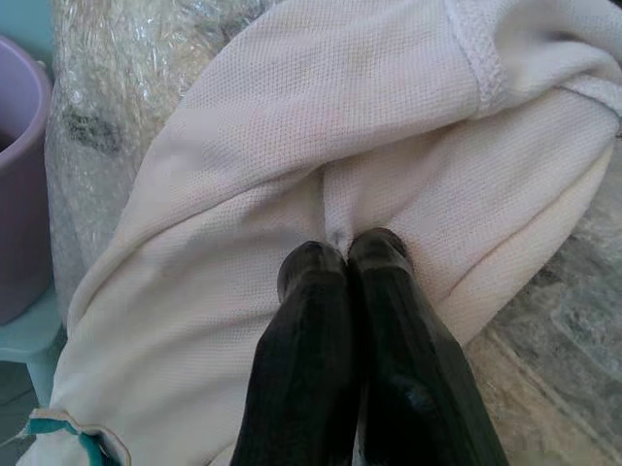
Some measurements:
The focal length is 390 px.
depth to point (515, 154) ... 9.2cm
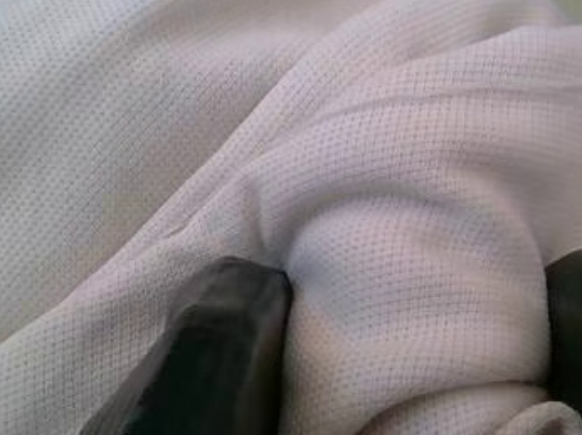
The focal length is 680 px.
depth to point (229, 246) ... 9.4cm
